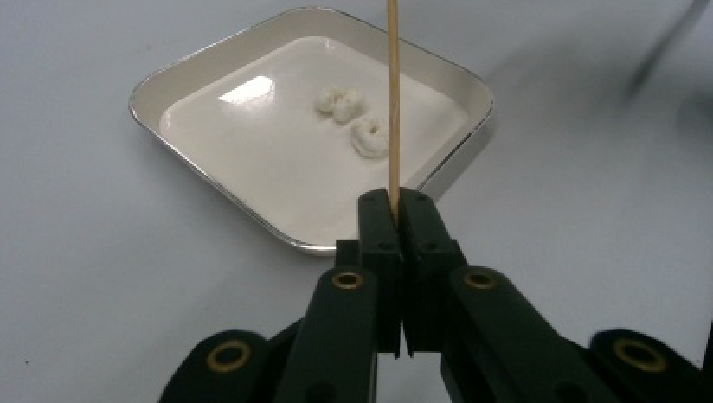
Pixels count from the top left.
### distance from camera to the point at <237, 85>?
22.2 centimetres

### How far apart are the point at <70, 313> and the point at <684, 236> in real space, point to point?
26.7 centimetres

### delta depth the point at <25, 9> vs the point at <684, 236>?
8.0 centimetres

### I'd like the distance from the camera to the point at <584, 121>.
22.7 centimetres

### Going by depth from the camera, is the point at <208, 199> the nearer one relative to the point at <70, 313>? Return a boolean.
false

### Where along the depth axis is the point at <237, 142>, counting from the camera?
19.4 centimetres

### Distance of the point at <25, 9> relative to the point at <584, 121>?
38.1 centimetres

